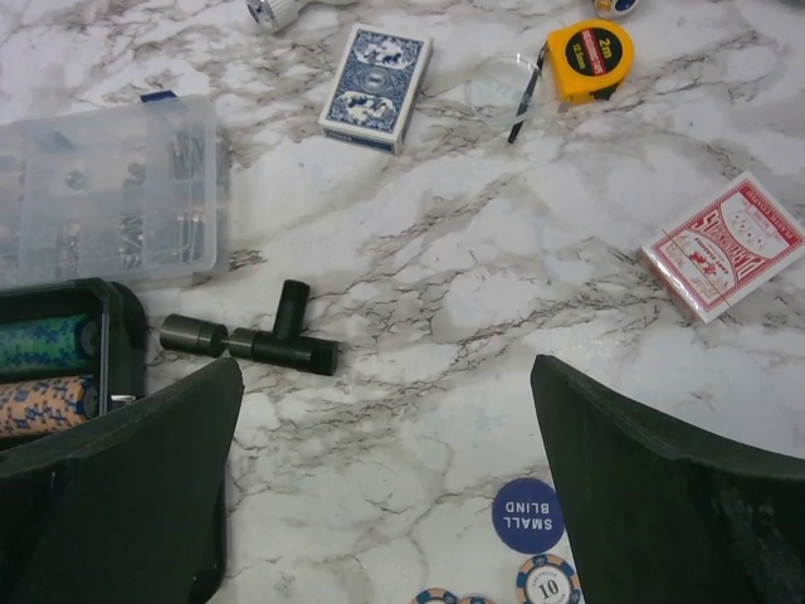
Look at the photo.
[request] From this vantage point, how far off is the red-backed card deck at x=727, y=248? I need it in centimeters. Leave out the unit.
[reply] 32.2
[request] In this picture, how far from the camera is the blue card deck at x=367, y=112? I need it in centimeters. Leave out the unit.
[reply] 37.3
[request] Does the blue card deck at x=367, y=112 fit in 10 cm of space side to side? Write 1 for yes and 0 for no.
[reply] 1
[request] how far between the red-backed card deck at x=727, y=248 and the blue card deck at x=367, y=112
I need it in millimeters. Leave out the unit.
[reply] 269
